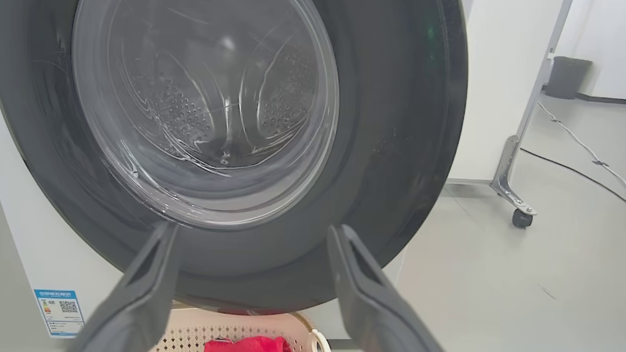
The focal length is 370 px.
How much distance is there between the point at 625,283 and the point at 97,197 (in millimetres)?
1127

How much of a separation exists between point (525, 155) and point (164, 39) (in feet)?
5.453

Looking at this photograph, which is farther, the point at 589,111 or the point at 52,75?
the point at 589,111

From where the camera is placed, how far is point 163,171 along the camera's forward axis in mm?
452

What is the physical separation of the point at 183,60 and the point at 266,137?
0.137 meters

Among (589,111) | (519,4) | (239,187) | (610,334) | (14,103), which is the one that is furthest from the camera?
(589,111)

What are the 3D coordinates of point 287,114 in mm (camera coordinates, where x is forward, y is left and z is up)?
(460, 32, 75)

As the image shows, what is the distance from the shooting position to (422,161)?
11.01 inches

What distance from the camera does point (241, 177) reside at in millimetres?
477

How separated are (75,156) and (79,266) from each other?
180mm

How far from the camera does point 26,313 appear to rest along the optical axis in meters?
0.594

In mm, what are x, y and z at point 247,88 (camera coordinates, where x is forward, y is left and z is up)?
(453, 81, 107)

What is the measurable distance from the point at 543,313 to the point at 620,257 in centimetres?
39.7

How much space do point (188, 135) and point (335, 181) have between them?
24.8cm

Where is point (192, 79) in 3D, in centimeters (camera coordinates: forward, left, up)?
(44.5, 14.8, 11.9)

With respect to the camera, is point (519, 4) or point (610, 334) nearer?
point (610, 334)

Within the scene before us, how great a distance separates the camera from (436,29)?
0.247 m

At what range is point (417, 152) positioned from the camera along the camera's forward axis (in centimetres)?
27.9

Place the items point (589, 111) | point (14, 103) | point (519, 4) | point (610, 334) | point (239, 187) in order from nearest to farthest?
1. point (14, 103)
2. point (239, 187)
3. point (610, 334)
4. point (519, 4)
5. point (589, 111)

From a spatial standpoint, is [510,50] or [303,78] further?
[510,50]

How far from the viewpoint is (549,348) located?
0.701 metres

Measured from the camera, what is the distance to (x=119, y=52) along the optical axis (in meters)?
0.405

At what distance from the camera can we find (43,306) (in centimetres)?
50.2
